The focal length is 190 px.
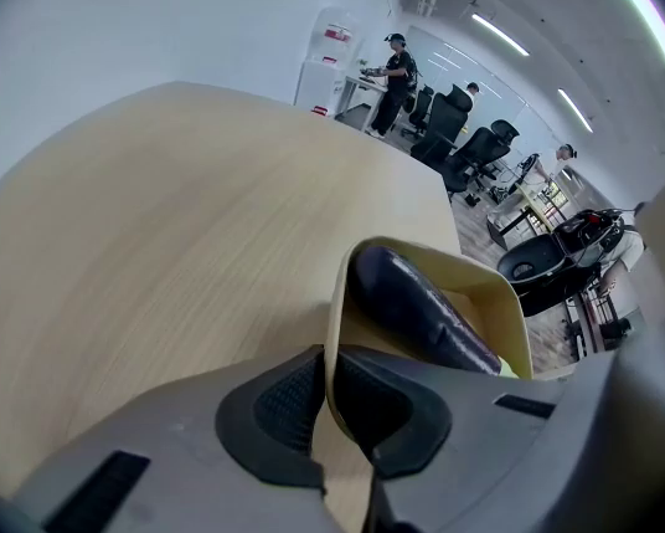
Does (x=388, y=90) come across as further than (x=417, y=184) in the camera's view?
Yes

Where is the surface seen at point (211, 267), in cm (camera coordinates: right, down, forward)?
(-9.8, 0.2, 13.5)

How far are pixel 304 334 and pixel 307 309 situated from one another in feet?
0.065

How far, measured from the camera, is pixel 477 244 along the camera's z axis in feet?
6.022

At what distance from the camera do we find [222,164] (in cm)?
19.9

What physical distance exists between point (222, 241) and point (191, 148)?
0.187m

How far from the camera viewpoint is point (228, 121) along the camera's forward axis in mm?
266

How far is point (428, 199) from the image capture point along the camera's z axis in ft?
1.071

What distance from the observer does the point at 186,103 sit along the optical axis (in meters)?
0.272

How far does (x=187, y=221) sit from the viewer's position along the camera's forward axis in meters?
0.147

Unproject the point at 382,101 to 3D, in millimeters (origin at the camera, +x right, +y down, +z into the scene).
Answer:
(739, -2294, 2042)

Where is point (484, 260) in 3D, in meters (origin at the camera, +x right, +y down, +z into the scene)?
(1.634, -0.047, 1.723)

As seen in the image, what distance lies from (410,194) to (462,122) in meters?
1.825

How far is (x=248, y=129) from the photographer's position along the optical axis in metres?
0.264

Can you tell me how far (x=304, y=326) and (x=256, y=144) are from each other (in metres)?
0.276

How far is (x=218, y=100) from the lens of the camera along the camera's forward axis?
12.47 inches

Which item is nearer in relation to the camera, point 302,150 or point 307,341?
point 307,341

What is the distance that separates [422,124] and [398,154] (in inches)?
150.38

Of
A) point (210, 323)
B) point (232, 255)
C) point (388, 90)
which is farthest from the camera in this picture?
point (388, 90)

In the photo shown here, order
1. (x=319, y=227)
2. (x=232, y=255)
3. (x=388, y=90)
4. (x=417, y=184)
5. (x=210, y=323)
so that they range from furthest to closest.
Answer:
1. (x=388, y=90)
2. (x=417, y=184)
3. (x=319, y=227)
4. (x=232, y=255)
5. (x=210, y=323)

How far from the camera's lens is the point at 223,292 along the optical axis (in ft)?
0.427

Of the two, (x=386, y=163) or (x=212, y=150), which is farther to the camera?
(x=386, y=163)

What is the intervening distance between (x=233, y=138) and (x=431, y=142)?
5.134 feet
